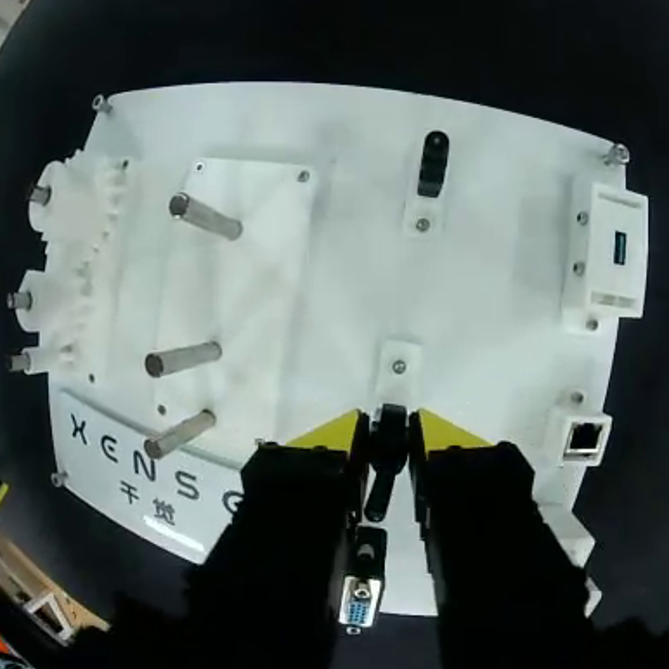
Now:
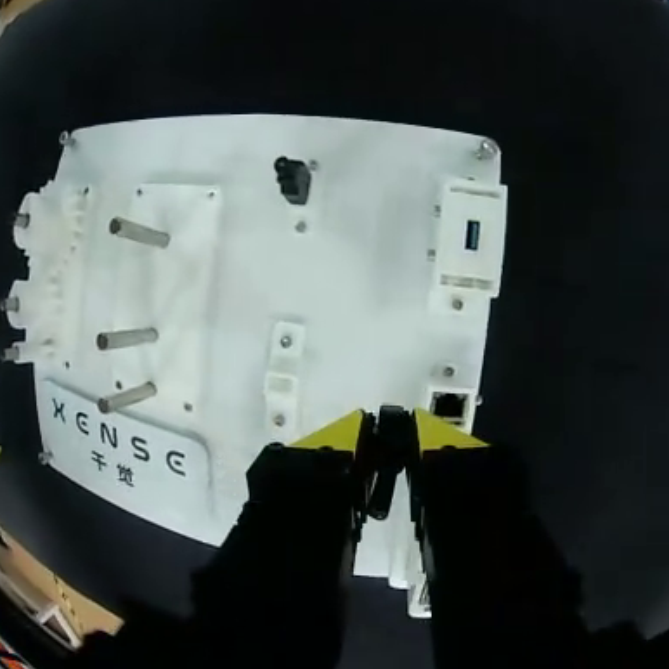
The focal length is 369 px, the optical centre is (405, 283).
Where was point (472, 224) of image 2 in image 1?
[619, 236]
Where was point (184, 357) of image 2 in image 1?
[257, 380]
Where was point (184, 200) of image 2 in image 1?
[264, 180]
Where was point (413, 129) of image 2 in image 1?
[541, 124]
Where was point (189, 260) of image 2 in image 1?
[270, 257]
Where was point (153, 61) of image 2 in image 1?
[214, 22]
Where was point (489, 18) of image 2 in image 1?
[595, 17]
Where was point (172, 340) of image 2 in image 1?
[242, 358]
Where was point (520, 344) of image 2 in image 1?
[639, 365]
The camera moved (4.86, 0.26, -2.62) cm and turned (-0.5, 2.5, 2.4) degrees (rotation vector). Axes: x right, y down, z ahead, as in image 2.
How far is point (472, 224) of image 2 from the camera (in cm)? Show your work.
In image 1: (619, 236)
Lens distortion: too large to triangulate
Estimated depth ≈ 15.4 cm
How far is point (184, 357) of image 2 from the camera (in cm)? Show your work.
In image 1: (257, 380)
Lens distortion: too large to triangulate
Estimated depth ≈ 16.1 cm
